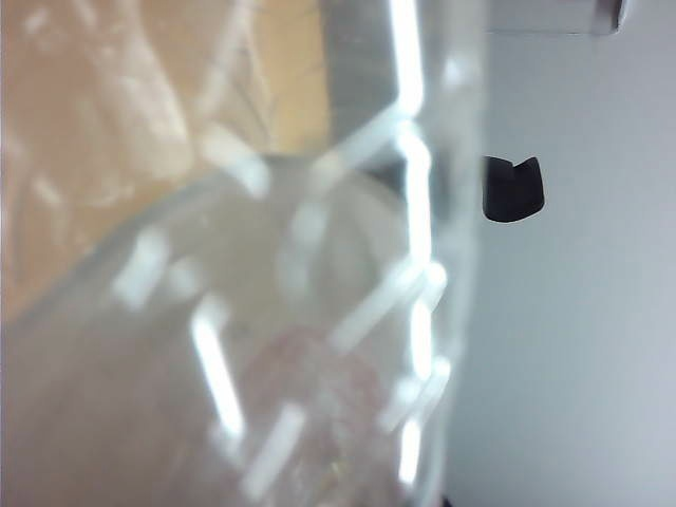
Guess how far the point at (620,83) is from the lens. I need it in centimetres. The point at (620,83) is at a depth of 154.4 centimetres.
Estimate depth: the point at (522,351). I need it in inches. In camera coordinates, the point at (522,351) has a depth of 69.8 inches.
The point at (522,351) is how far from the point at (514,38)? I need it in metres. Straight-line distance, the point at (514,38) to the point at (522,351): 1.094 metres.
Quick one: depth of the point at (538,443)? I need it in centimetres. The point at (538,443) lies at roughly 181.5 centimetres from the camera.
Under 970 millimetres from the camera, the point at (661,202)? No
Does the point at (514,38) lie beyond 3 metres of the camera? No
